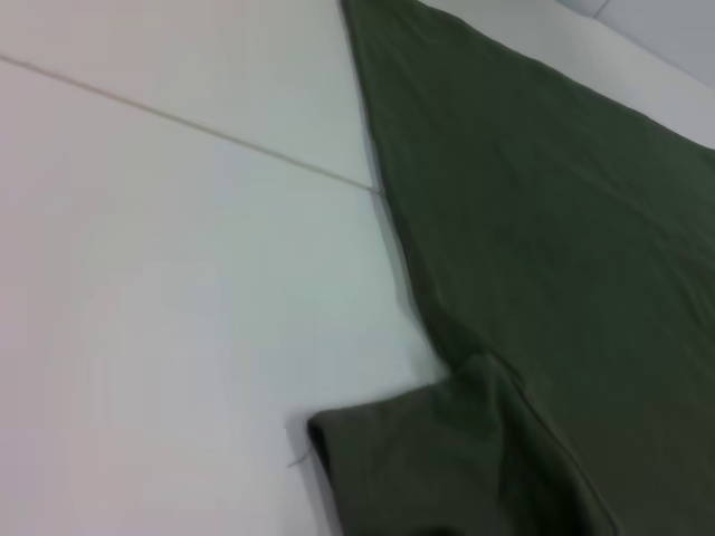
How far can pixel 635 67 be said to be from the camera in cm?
87.7

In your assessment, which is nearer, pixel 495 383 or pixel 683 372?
pixel 495 383

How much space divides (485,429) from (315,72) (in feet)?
0.811

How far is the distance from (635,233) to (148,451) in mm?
412

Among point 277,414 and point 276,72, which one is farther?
point 276,72

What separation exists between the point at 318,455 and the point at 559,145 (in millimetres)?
389

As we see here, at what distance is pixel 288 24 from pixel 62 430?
1.077ft

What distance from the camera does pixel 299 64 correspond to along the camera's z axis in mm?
417

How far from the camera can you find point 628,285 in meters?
0.442

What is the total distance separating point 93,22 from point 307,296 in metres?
0.175

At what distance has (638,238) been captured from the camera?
1.641 ft

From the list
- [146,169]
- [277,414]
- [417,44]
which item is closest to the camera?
[277,414]

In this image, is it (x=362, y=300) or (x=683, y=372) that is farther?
(x=683, y=372)

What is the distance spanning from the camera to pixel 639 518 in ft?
0.965

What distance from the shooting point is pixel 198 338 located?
9.38 inches

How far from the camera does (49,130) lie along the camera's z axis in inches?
10.61

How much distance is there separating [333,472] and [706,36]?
99.9cm

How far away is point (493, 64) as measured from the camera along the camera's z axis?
58.5cm

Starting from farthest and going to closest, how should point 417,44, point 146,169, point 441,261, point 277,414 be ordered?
1. point 417,44
2. point 441,261
3. point 146,169
4. point 277,414

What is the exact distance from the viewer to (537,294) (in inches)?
14.81

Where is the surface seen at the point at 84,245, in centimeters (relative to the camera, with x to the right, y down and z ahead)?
(-9.3, -0.9, 24.0)

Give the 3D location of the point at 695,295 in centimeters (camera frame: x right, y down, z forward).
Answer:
(24.5, 1.7, 48.7)

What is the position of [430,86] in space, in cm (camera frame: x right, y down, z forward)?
(5.8, -13.3, 49.0)
